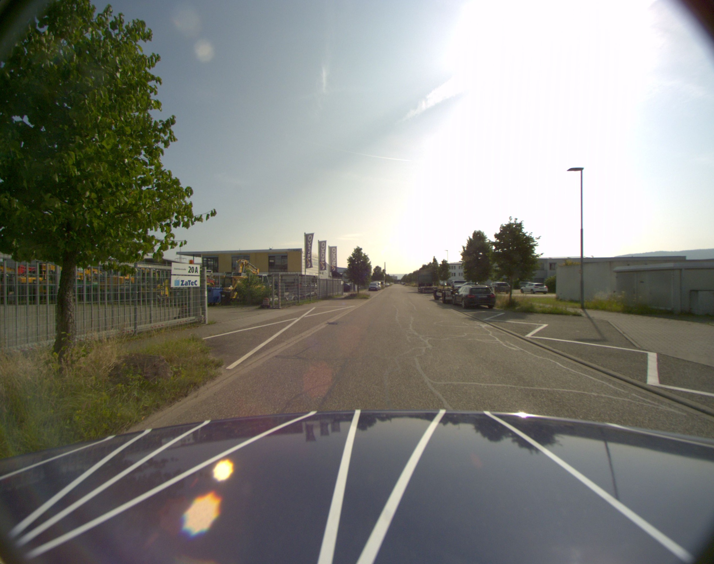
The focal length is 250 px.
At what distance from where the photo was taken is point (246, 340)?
7.41m

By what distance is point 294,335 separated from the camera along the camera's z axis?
840 cm

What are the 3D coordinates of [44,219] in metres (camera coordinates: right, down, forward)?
(-3.51, -0.74, 2.80)

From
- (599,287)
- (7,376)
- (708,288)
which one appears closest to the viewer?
(7,376)

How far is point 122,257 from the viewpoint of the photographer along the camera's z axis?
357 cm

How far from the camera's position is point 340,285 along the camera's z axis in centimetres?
3333

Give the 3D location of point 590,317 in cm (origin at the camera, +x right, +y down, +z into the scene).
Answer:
(1096, 156, 1186)

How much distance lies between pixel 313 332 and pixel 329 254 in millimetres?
21574

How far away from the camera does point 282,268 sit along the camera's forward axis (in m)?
49.3

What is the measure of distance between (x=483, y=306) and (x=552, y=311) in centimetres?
325

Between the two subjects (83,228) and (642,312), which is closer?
(83,228)

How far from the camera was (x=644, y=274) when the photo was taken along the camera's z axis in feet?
39.9

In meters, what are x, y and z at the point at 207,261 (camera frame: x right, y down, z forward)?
(-27.89, -4.33, 46.40)

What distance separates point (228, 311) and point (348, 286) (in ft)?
101

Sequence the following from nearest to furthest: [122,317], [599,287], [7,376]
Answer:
[7,376], [122,317], [599,287]

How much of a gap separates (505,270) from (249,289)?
17.8 m

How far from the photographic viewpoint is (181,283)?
8.16 metres

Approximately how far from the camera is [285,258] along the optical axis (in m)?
46.2

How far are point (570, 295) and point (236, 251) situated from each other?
49285mm

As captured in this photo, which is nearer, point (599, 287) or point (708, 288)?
point (708, 288)

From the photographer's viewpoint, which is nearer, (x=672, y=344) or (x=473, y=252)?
(x=672, y=344)

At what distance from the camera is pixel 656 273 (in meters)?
11.6

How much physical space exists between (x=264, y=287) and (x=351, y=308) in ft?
23.2
